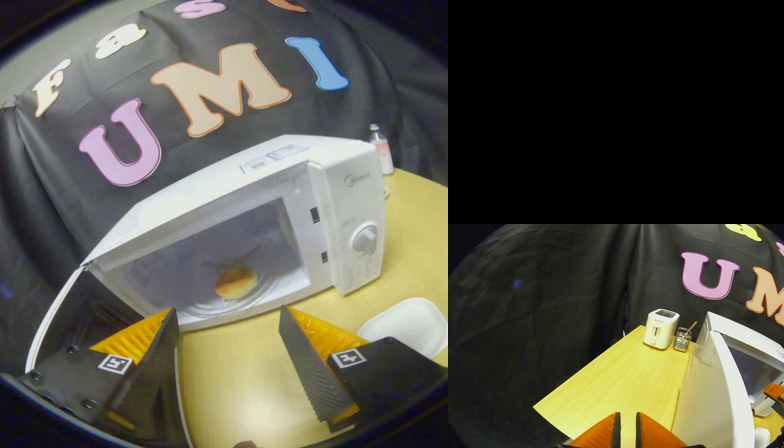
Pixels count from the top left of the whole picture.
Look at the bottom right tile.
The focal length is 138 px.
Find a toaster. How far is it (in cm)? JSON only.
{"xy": [660, 329], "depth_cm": 55.4}
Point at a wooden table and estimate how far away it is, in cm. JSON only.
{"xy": [617, 382], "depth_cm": 39.8}
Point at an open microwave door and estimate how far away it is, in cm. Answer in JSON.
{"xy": [715, 412], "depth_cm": 13.0}
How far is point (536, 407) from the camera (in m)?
0.27
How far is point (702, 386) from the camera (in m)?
0.23
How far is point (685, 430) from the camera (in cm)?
19.6
